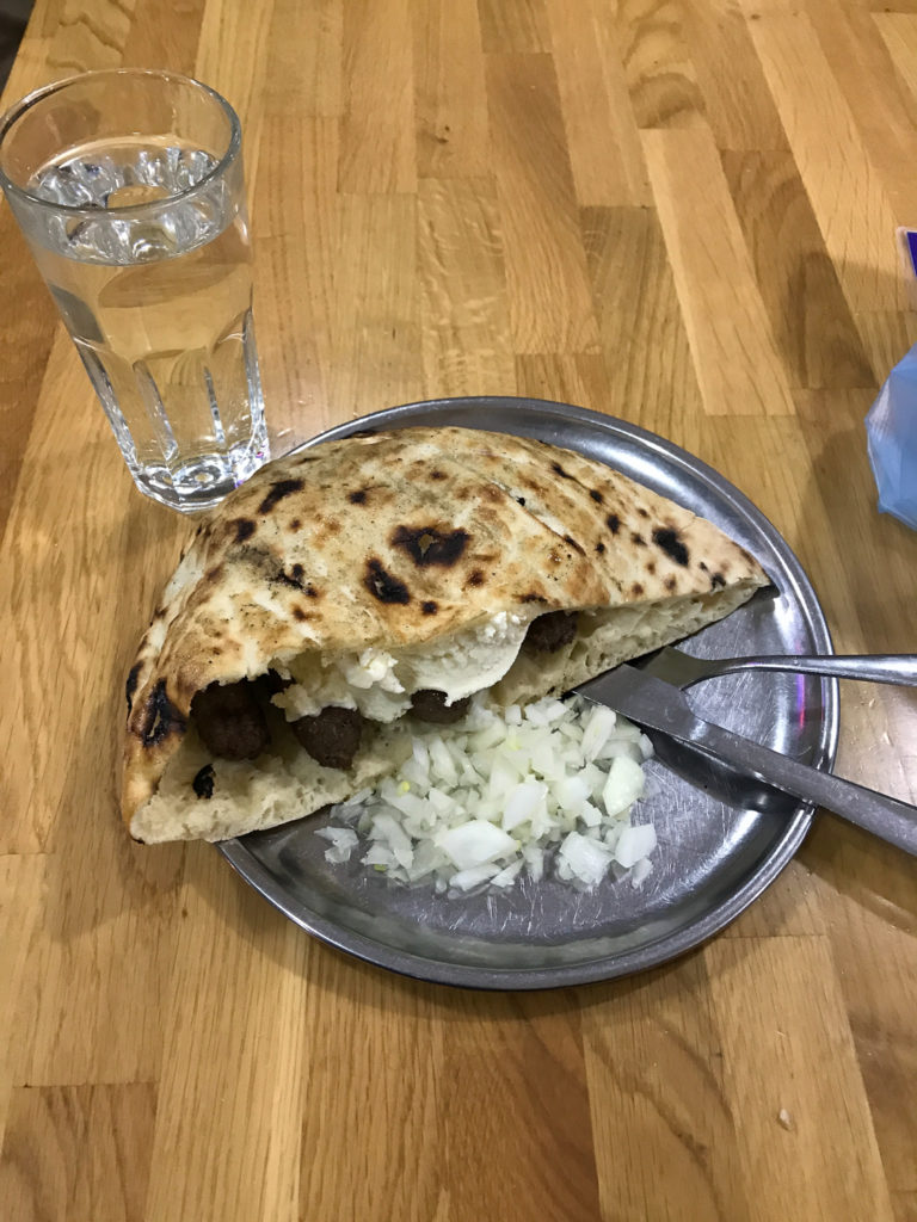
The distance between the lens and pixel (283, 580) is 47.5 cm.
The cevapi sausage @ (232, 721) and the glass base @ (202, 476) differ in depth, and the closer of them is the cevapi sausage.
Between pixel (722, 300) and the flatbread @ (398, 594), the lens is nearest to the flatbread @ (398, 594).
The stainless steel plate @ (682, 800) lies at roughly 49.6 cm from the camera.
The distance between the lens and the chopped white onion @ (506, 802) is 48.8 cm.
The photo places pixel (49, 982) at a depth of 46.7 cm.
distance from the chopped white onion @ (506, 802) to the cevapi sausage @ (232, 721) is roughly 10.2 cm
